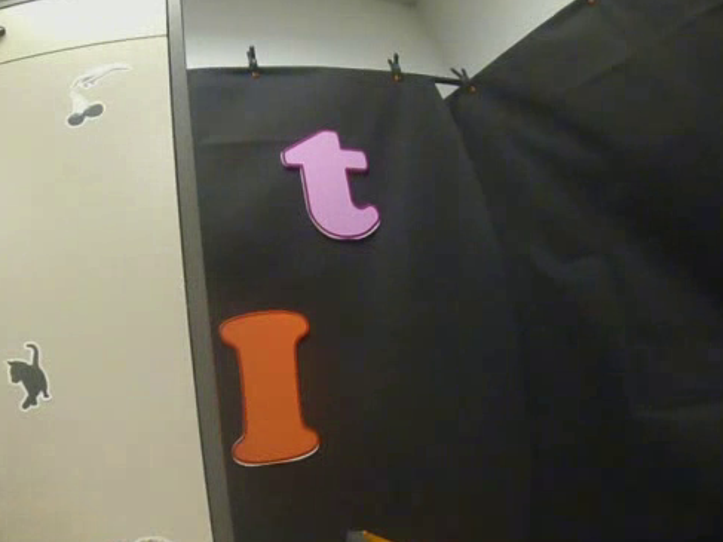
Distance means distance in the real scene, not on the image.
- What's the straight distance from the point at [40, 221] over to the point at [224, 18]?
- Around 160.1 cm
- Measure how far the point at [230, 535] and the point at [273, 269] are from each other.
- Around 62.8 cm
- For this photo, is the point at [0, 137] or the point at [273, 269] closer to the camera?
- The point at [0, 137]
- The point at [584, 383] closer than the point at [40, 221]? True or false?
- False
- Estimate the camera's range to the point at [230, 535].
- Around 31.7 cm
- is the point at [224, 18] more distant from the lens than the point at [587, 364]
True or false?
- True
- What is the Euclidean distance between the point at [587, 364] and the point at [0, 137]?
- Around 102.5 cm
